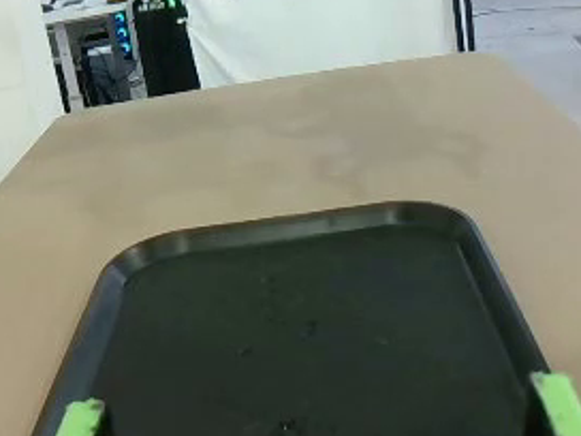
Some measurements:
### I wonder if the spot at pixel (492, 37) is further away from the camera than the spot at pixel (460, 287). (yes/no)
Yes.

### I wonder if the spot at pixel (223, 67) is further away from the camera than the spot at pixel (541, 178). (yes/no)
Yes.

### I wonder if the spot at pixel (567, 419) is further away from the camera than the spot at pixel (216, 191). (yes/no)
No.

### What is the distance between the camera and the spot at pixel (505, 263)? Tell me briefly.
It's roughly 493 mm from the lens.

